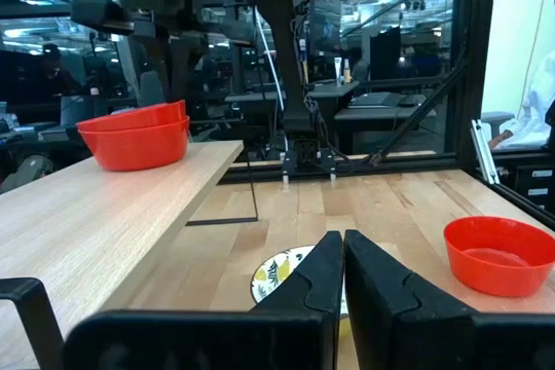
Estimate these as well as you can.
[request] Work out how much the end effector should move sideways and vertically to point at the top red bowl at (157, 114). Reply in plain English.
[reply] It needs 18.5cm left and 0.6cm up.
[request] With depth held fixed, what translation aligns the gripper with the plain red mini bowl at (505, 253)? Reply in plain English.
[reply] About 23.7cm right and 16.9cm down.
[request] if the hand moves 40cm straight ahead, does it still fall short of the top red bowl at (157, 114)
(yes/no)
[reply] No.
[request] Is the plain red mini bowl at (505, 253) beyond where the jaws end up after a 50cm advance along their pointing direction? (yes/no)
[reply] No.
